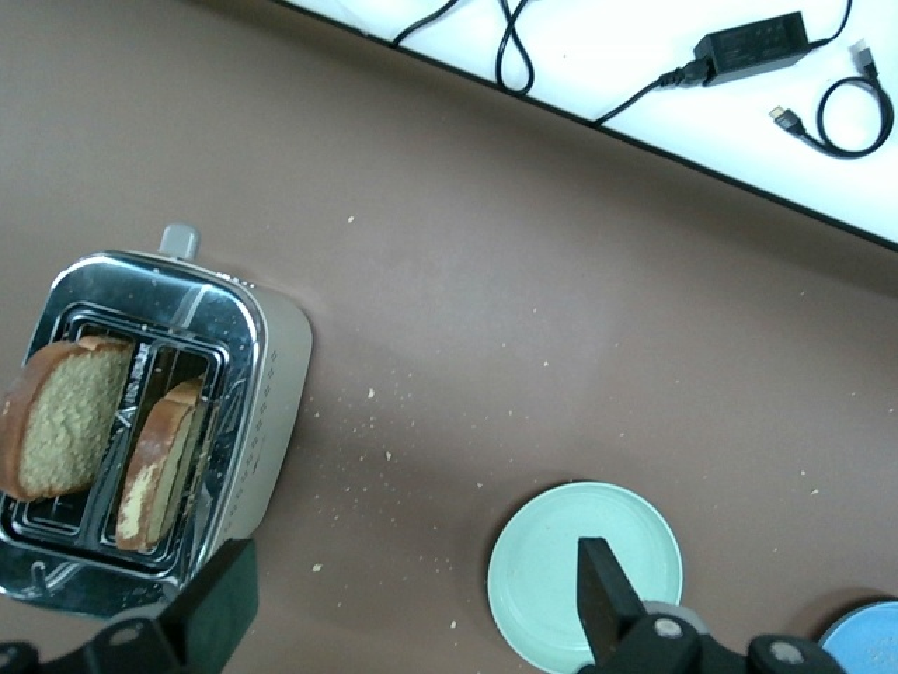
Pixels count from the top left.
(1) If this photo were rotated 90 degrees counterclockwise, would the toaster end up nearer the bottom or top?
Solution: bottom
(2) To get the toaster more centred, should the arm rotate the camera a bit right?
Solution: no
